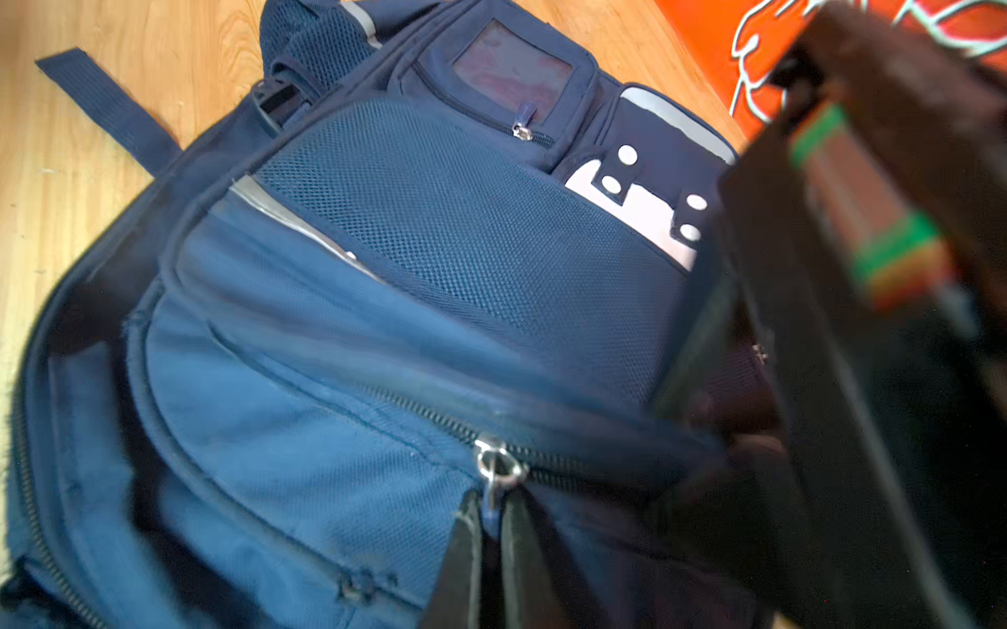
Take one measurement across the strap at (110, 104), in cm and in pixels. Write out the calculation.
True span ≈ 2.5 cm
Edges: (95, 121), (123, 91)
Span in the image = √((123 - 95)² + (121 - 91)²) = 41 px
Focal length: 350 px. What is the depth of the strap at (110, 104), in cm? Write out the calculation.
Distance from the camera = focal length · true span / span in the image = 350 · 2.5 / 41 = 21.3 cm
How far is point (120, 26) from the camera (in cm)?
25.1
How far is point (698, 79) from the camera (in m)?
0.48
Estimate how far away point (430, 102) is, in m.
0.23
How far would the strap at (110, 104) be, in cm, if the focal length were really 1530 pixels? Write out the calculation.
Distance from the camera = focal length · true span / span in the image = 1530 · 2.5 / 41 = 93.3 cm
